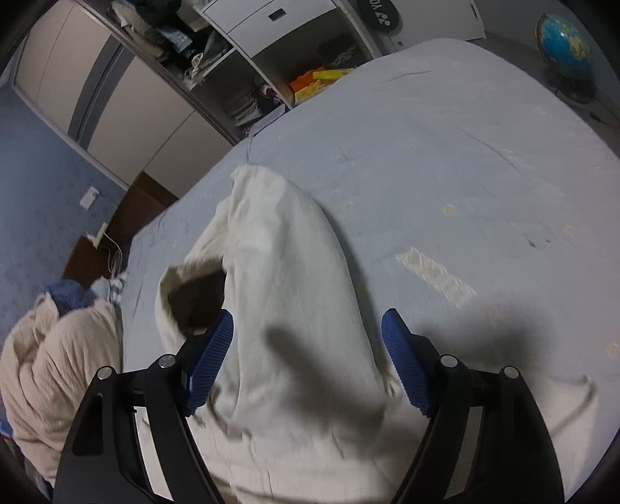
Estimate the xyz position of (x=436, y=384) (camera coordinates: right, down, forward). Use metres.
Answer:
(0.042, 0.044, 0.062)

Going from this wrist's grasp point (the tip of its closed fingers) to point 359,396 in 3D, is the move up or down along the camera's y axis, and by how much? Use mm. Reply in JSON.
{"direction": "down", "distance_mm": 57}

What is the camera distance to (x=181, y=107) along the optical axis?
0.950 m

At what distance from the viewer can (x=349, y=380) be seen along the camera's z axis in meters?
0.139

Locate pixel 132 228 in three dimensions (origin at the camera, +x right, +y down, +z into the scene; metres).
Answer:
(-0.901, -0.124, 0.977)

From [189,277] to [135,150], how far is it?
145.5cm

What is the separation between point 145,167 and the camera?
122.9 centimetres

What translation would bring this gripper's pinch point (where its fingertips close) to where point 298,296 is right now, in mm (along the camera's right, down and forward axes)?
(-8, -6, 35)

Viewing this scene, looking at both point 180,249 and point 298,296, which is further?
point 180,249

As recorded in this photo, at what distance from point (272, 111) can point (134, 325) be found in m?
1.308

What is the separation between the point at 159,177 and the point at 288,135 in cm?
127.4

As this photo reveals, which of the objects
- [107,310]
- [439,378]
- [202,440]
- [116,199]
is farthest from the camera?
[116,199]

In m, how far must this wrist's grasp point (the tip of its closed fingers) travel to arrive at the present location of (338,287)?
0.047

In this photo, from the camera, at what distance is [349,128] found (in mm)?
351

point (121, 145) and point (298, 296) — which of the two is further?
point (121, 145)

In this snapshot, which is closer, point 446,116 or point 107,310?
point 446,116

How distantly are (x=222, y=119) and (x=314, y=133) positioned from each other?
103.4 centimetres

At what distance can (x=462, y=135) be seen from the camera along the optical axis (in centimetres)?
21.6

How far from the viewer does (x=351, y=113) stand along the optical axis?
0.373 meters

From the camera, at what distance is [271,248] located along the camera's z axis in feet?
0.588

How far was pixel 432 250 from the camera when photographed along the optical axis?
0.185 metres

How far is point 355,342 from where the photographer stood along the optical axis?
0.495ft

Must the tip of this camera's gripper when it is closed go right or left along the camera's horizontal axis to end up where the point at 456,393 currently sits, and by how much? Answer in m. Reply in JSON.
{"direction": "right", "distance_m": 0.044}

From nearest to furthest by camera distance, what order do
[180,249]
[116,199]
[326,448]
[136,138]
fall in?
[326,448] < [180,249] < [136,138] < [116,199]

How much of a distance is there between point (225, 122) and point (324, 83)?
23.29 inches

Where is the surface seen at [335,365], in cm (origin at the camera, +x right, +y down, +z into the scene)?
(1.7, 7.4, 14.3)

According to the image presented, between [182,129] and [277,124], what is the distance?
0.867 metres
